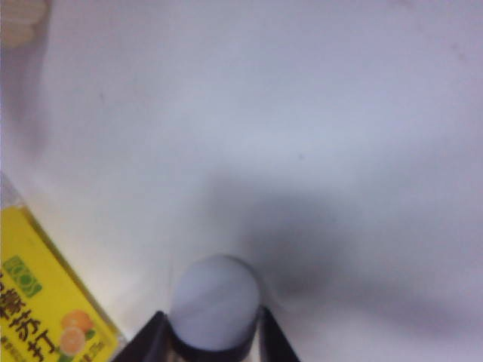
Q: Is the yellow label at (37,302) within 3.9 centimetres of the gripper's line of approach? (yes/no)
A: No.
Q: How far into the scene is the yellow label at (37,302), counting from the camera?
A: Approximately 14.7 centimetres.
